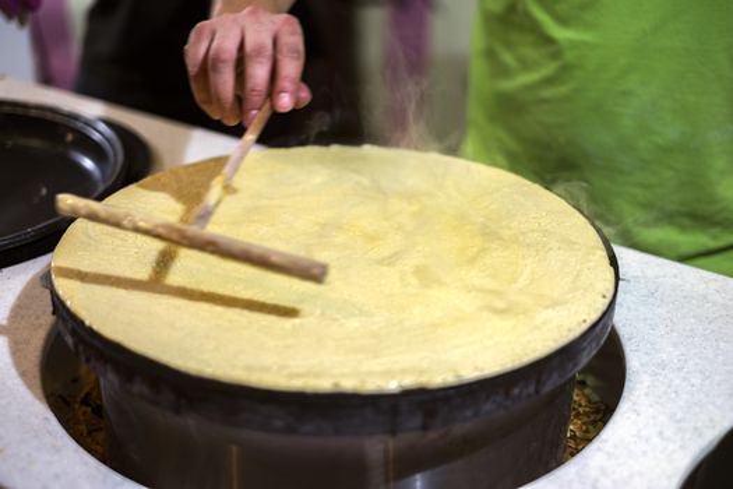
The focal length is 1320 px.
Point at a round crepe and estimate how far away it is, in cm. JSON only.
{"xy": [379, 289], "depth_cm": 96.0}
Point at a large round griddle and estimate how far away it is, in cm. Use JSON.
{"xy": [331, 405], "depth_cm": 83.7}
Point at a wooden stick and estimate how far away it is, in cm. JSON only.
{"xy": [193, 236], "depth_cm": 89.4}
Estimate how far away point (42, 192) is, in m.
1.337
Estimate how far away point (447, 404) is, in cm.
85.0
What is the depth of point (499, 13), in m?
1.297
